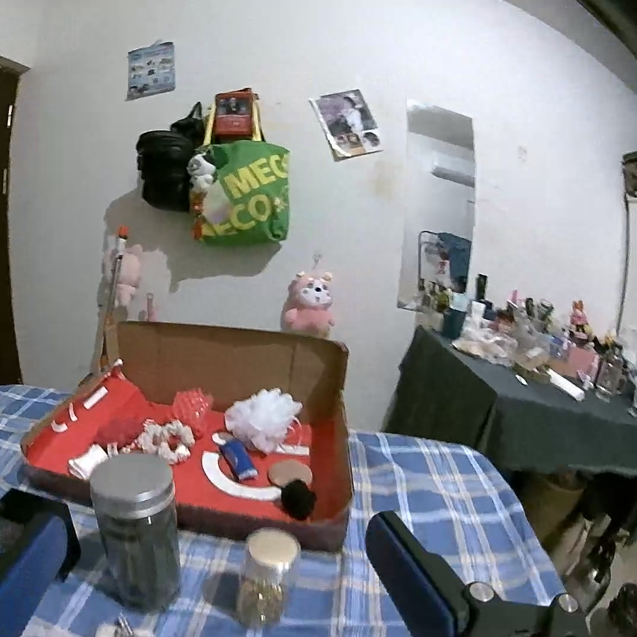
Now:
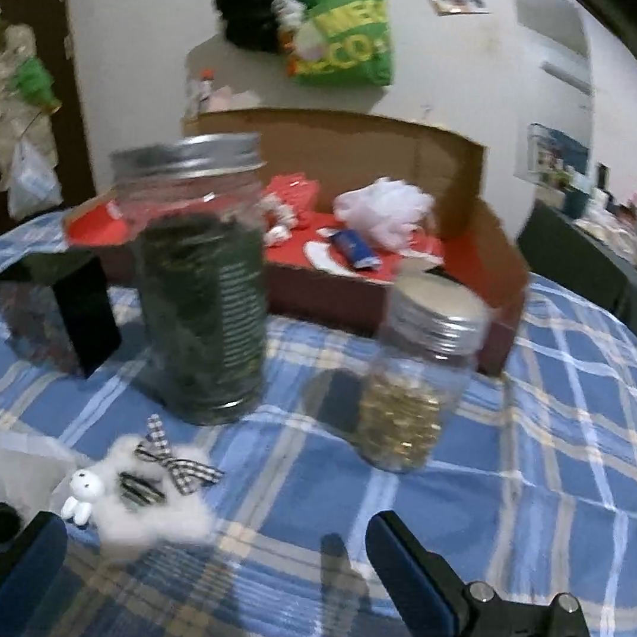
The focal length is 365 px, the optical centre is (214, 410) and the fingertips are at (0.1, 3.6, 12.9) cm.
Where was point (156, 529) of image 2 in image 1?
out of view
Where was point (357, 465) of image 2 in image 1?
[237, 630]
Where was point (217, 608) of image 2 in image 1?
out of view
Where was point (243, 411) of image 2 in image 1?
[169, 602]
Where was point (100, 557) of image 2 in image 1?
out of view
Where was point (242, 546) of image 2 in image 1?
out of view
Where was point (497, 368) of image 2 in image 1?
[337, 548]
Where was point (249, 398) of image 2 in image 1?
[172, 596]
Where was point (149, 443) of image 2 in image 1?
[120, 629]
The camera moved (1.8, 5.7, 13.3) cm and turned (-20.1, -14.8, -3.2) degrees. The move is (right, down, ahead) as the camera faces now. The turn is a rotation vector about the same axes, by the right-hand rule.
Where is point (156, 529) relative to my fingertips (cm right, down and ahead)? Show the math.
In image 1: out of view, so can't triangulate
Depth by eye ≈ 13.1 cm
Right of the camera ≈ -2.2 cm
Down from the camera ≈ 4.5 cm
Offset = (right, down, depth) − fingertips = (-2.2, 4.5, 13.1) − (0.1, 3.6, 12.9) = (-2.3, 0.9, 0.2) cm
If I closed now, would that point be between the fingertips? maybe
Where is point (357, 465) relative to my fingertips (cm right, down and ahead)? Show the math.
In image 1: (237, 630)
Lens distortion: too large to triangulate
Depth by eye ≈ 15.2 cm
Right of the camera ≈ 6.3 cm
Down from the camera ≈ 2.4 cm
Offset = (right, down, depth) − fingertips = (6.3, 2.4, 15.2) − (0.1, 3.6, 12.9) = (6.2, -1.2, 2.3) cm
If I closed now, would that point be between the fingertips? no
